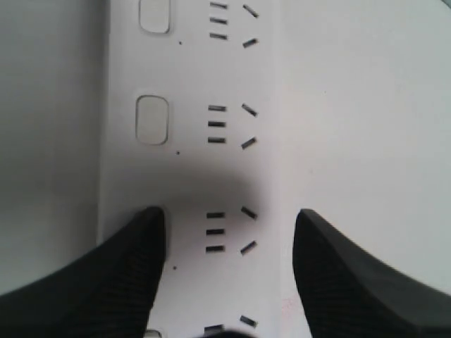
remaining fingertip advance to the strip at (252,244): 1.3 cm
